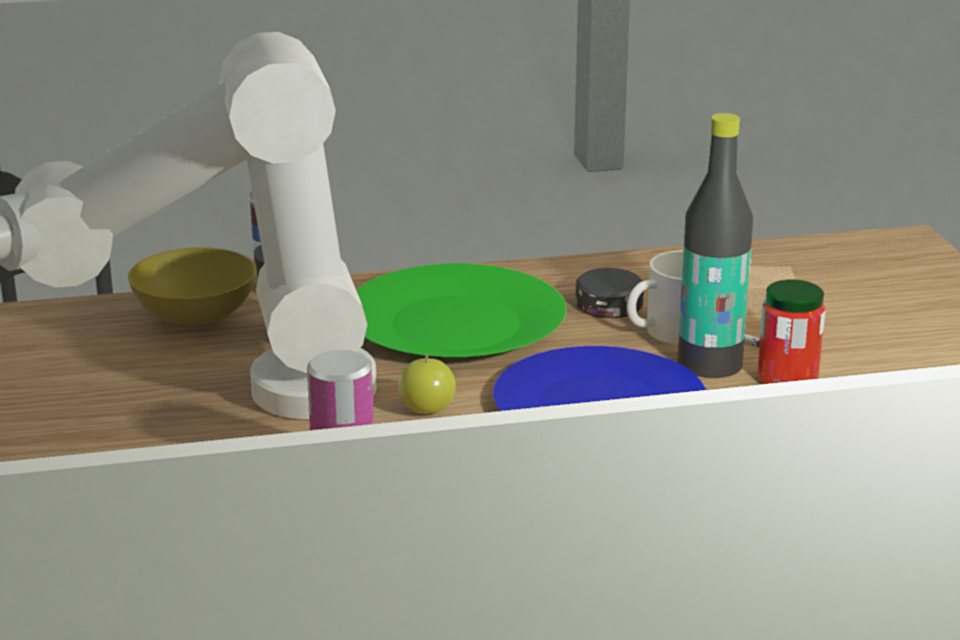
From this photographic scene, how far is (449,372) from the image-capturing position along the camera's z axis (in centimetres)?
188.3

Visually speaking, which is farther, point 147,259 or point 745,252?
point 147,259

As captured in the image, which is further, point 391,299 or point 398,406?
point 391,299

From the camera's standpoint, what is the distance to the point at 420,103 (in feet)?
16.618

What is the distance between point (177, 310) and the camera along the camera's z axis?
2049mm

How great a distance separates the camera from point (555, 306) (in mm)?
2104

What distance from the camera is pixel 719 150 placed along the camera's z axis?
1882mm

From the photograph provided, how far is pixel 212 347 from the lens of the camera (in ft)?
6.717

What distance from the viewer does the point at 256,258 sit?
2005mm

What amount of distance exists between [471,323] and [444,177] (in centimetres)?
244.0

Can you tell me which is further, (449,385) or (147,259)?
(147,259)

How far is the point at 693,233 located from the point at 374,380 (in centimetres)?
39.2

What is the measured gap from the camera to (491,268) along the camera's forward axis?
7.225 feet

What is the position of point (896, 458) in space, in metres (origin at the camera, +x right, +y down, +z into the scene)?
(0.355, 0.118, 1.463)

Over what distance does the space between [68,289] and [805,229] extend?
1.753 m

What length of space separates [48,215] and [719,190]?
731 millimetres

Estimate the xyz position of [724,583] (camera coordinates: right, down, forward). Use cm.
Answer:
(21.1, 22.7, 148.1)

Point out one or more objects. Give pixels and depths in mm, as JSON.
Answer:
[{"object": "can", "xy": [607, 292], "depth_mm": 2105}, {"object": "bottle", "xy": [716, 263], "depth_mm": 1913}]
